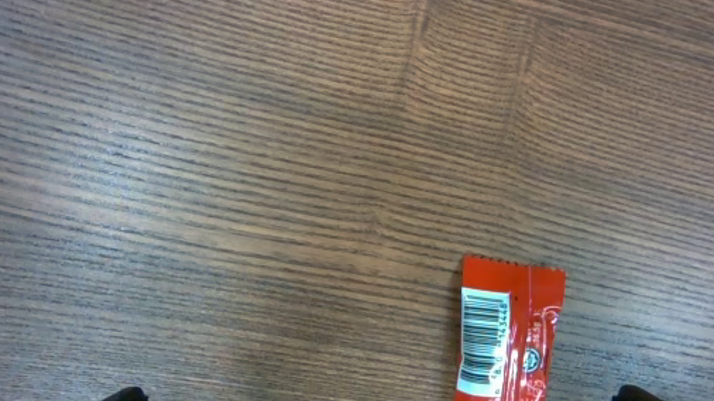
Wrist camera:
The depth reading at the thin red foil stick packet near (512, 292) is 14.6 centimeters.
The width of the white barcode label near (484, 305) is 1.4 centimeters.
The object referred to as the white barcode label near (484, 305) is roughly 3.2 centimeters long.
